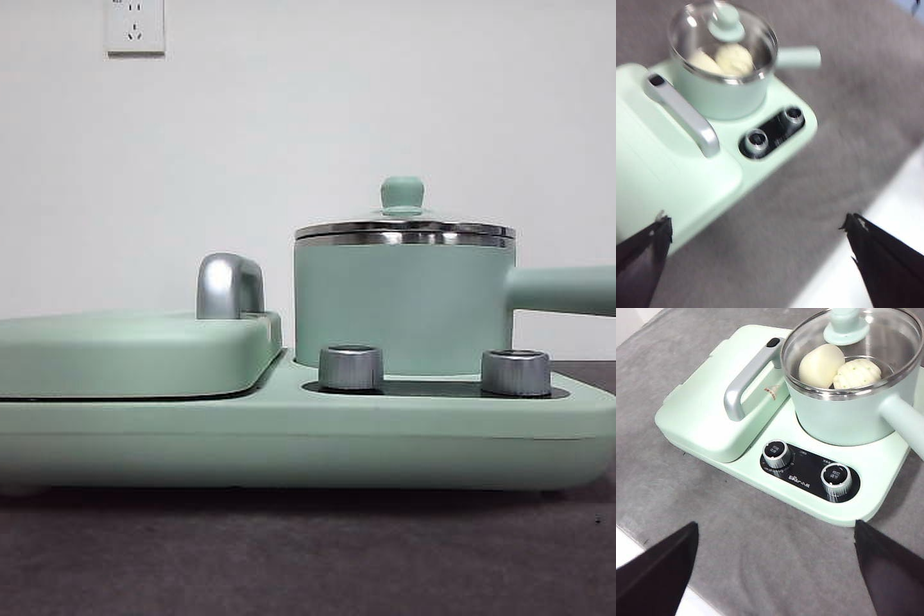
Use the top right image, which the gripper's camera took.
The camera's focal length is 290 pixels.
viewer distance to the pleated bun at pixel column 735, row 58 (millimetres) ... 430
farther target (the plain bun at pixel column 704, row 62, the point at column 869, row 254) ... plain bun at pixel column 704, row 62
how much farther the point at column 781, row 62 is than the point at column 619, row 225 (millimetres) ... 155
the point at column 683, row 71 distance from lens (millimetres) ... 391
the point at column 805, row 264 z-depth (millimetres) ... 423
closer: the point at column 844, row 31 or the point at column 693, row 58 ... point at column 693, row 58
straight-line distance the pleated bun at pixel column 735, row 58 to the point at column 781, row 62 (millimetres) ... 82
